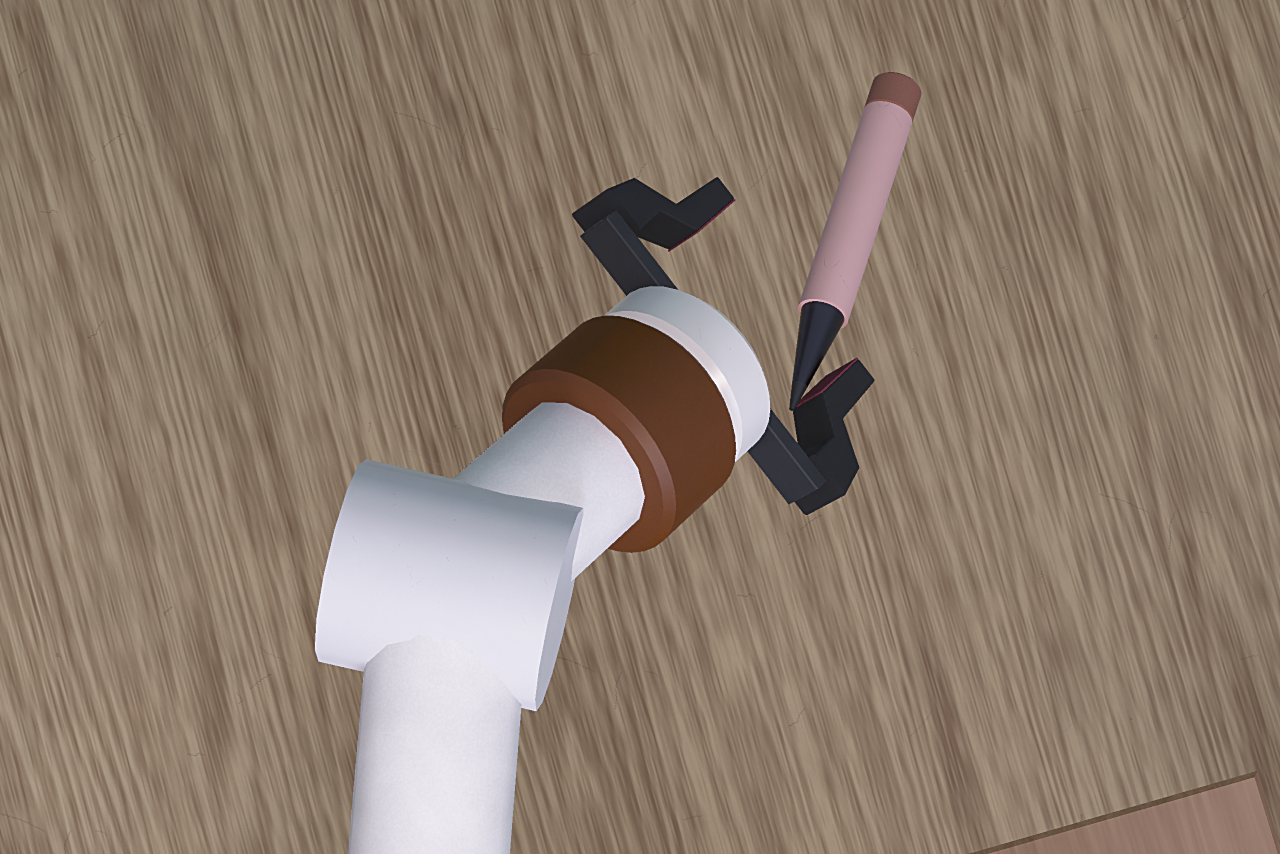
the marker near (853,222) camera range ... 1.39 m
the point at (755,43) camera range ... 2.24 m
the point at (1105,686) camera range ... 2.18 m
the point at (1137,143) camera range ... 2.22 m
